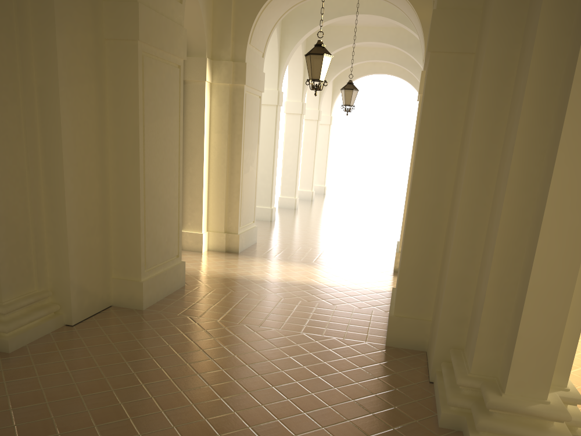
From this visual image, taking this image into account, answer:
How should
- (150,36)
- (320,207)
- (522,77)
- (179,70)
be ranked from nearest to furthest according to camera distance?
1. (522,77)
2. (150,36)
3. (179,70)
4. (320,207)

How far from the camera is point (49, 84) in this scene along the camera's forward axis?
6105 mm

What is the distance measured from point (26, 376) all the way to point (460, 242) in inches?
184

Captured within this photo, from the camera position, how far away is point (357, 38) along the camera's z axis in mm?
19417

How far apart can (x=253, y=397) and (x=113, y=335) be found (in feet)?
7.69

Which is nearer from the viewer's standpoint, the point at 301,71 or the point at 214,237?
the point at 214,237

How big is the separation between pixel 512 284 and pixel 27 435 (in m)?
4.38

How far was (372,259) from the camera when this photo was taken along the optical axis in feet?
39.5

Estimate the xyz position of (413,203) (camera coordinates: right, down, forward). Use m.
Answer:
(1.51, -0.17, 6.35)

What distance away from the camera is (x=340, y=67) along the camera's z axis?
921 inches

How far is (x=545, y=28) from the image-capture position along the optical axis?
4278 millimetres

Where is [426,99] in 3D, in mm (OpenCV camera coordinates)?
(1578, -1345, 6197)

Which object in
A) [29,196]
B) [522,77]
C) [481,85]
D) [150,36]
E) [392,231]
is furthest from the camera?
[392,231]

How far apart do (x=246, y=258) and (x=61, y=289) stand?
513 centimetres

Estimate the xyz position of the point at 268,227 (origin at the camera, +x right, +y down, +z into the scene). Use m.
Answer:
(-0.66, 0.30, 15.59)

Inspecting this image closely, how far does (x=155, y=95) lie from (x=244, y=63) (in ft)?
13.5

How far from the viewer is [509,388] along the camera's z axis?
429cm

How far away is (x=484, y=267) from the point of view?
192 inches

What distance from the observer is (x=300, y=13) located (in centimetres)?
1597

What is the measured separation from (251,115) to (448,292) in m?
7.61

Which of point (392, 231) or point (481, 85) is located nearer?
point (481, 85)

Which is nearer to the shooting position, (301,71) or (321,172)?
(301,71)

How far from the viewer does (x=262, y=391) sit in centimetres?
506
